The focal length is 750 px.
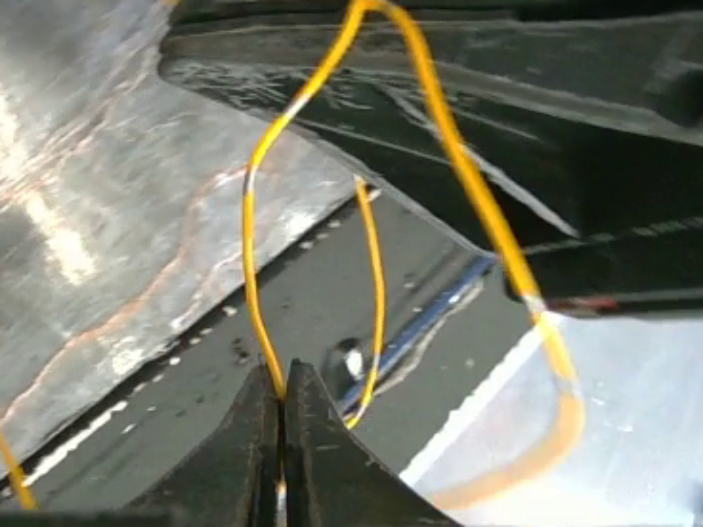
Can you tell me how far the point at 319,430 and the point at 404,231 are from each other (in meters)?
0.16

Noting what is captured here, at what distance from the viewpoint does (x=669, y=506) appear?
573 mm

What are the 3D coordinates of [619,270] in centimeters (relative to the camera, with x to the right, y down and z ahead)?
(4.8, 0.1, 13.8)

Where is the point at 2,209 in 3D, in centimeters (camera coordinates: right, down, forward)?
(-7.5, -1.2, 15.6)

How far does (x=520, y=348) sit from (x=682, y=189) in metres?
0.22

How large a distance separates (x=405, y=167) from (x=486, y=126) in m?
0.02

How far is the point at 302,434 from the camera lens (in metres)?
0.10

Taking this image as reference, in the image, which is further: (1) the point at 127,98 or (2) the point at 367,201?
(2) the point at 367,201

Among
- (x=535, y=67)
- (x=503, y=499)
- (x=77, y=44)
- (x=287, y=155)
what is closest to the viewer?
(x=535, y=67)

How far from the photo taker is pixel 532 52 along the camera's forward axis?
0.350 ft

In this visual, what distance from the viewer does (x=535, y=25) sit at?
10.7 cm

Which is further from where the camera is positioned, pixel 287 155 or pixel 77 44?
pixel 287 155

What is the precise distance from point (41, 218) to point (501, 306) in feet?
0.65

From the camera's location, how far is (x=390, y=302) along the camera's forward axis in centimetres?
26.1

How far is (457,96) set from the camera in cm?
11.8

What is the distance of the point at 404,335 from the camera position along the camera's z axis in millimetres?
270

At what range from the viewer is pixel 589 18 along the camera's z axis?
11.3 cm

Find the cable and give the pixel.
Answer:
(253, 231)
